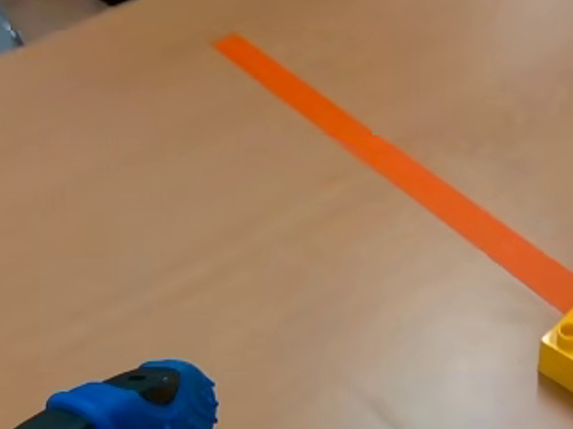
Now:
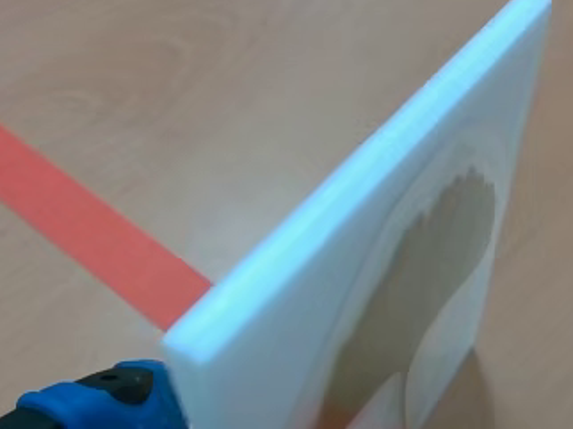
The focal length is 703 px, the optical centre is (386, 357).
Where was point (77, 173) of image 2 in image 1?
[456, 185]
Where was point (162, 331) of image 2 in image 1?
[516, 278]
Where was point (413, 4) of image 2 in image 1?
out of view
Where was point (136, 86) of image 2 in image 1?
[490, 135]
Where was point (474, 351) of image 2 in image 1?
out of view
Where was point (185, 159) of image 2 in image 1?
[525, 181]
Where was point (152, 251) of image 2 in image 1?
[507, 233]
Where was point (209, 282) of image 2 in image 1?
[544, 253]
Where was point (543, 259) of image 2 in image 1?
out of view
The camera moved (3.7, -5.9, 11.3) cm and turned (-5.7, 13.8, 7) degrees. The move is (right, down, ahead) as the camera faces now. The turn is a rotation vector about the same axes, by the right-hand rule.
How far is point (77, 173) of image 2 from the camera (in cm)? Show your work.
In image 1: (456, 185)
Lens distortion: small
Corrected for the turn = (456, 185) rotated by (5.7, -13.8, -7) degrees = (259, 110)
Disparity in x = 259 - 77 = 182 px
Pixels from centre = 259 - 386 = -127 px
Depth = (focal length · move right - pixels from centre · move ahead) / disparity = (703 · 3.7 - (-127) · 11.3) / 182 = (2601.1 - (-1435.1)) / 182 = 4036.2 / 182 = 22.2 cm
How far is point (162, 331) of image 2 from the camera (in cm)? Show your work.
In image 1: (516, 278)
Lens distortion: small
Corrected for the turn = (516, 278) rotated by (5.7, -13.8, -7) degrees = (331, 203)
Disparity in x = 331 - 162 = 169 px
Pixels from centre = 331 - 386 = -55 px
Depth = (focal length · move right - pixels from centre · move ahead) / disparity = (703 · 3.7 - (-55) · 11.3) / 169 = (2601.1 - (-621.5)) / 169 = 3222.6 / 169 = 19.1 cm
